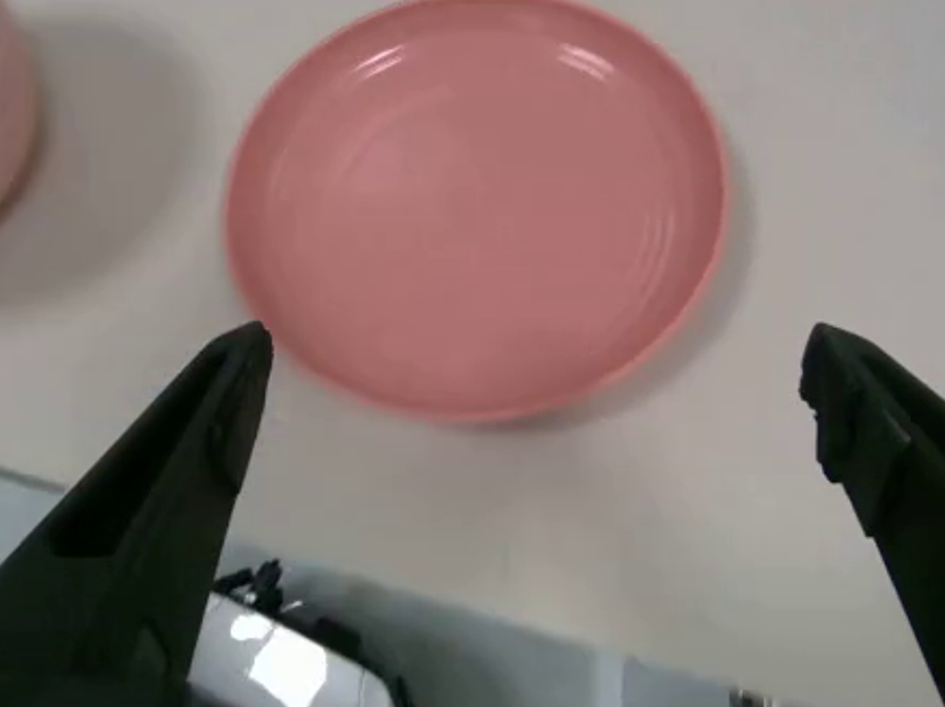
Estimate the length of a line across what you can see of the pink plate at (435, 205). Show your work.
Actual size ≈ 16.8 cm
Edges: (227, 205), (726, 205)
Size in the image = 726 − 227 = 499 px
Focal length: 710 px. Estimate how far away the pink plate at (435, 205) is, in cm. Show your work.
Depth = focal length × actual size ÷ size in the image = 710 × 16.8 ÷ 499 = 23.9 cm
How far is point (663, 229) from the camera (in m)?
0.235
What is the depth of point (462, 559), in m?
0.212
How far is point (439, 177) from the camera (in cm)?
26.1
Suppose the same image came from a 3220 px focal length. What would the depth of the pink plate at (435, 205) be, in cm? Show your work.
Depth = focal length × actual size ÷ size in the image = 3220 × 16.8 ÷ 499 = 108.4 cm
